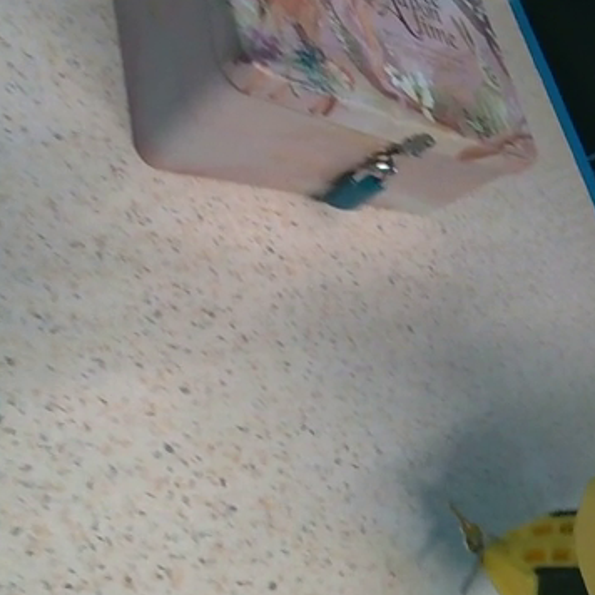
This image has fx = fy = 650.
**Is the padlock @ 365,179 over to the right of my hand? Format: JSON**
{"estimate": true}

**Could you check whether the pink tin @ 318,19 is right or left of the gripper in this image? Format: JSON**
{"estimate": "right"}

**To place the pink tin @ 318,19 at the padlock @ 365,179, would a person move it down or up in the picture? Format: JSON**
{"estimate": "down"}

